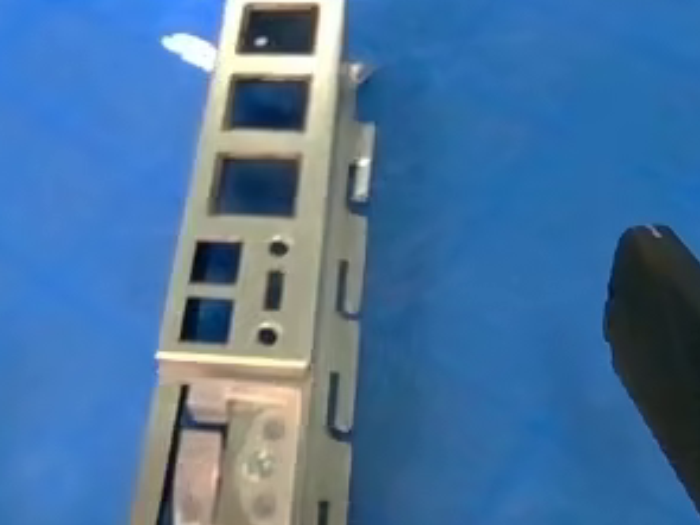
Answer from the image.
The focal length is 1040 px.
Prompt: How much more depth does point x=592, y=146 have than point x=236, y=307? In mm, please.
Response: By about 56 millimetres.

Prompt: From the camera, how far is point x=425, y=485? In mm, please.
Response: That's 197 millimetres.

Prompt: At what distance from the camera does point x=383, y=1 appear? In mm, please.
Response: The depth is 265 millimetres.

